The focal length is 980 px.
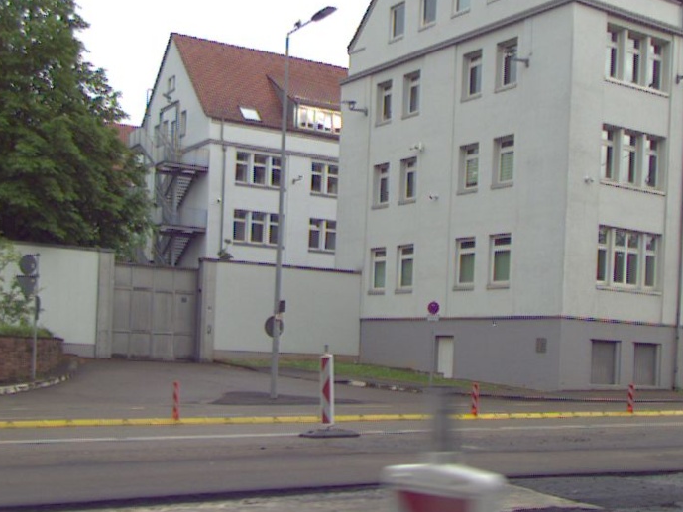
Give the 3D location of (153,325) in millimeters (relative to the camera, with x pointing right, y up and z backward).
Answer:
(-8164, -2873, -41579)

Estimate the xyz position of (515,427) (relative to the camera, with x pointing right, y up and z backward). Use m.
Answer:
(2.90, -2.76, -16.37)

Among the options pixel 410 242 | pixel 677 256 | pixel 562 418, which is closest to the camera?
pixel 562 418

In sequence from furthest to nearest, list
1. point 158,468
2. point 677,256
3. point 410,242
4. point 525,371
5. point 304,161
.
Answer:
point 304,161, point 410,242, point 677,256, point 525,371, point 158,468

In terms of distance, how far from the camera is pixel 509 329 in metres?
38.3

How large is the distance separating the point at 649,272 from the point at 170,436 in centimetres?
3071

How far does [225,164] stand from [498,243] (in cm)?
2819

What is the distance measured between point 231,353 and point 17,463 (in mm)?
31912

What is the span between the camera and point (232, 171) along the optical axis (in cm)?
6633

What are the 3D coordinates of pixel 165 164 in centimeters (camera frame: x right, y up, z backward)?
(-1153, 563, -6360)

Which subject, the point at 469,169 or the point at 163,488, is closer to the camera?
the point at 163,488

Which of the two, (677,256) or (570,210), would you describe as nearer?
(570,210)

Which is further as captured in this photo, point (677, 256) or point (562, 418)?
point (677, 256)

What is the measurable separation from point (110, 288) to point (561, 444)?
29601 mm

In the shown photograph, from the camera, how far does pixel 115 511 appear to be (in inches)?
320

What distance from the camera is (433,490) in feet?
32.1

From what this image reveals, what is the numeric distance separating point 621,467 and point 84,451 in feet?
21.5

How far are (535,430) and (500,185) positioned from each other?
2439 centimetres

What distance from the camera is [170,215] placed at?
63658 mm

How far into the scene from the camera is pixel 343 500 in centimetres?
906

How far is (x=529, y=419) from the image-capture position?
59.1ft

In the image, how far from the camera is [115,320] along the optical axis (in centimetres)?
4069

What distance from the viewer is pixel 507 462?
11707 millimetres
